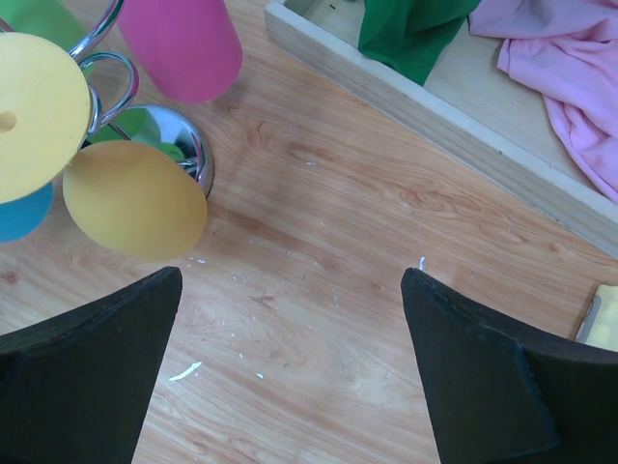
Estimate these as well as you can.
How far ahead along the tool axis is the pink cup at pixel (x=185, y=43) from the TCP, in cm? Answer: The pink cup at pixel (x=185, y=43): 18.2 cm.
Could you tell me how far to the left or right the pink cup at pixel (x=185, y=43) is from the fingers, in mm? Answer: Something like 76 mm left.
